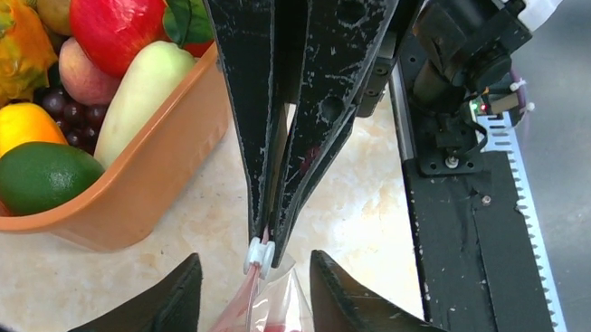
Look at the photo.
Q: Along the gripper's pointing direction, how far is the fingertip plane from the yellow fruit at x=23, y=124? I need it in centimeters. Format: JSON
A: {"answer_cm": 18.6}
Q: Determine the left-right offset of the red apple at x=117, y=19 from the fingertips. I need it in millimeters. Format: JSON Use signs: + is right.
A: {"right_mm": -108}
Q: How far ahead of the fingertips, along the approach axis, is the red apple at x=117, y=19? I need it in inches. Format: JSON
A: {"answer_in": 8.7}
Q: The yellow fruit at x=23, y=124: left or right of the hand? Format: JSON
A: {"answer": "left"}
